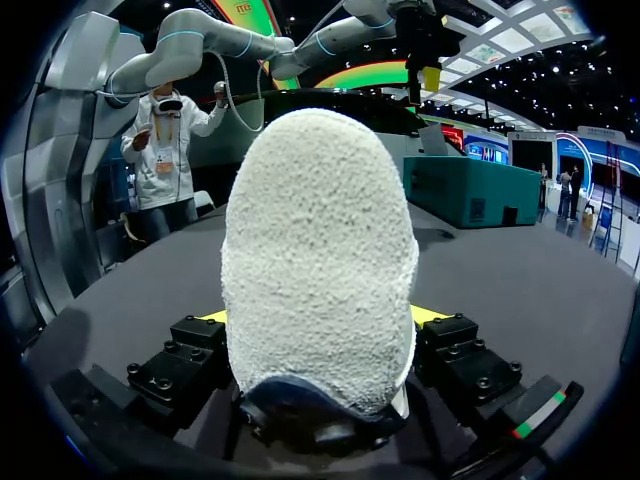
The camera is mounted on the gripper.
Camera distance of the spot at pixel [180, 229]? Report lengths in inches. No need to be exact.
about 16 inches

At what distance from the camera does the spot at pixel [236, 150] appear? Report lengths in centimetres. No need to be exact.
about 239 centimetres

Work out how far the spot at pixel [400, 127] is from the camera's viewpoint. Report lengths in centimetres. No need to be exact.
about 235 centimetres

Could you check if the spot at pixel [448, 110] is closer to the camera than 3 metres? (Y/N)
N

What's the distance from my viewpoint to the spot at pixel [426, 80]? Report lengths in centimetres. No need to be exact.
about 22 centimetres

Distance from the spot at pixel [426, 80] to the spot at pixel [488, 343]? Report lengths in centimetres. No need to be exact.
about 32 centimetres

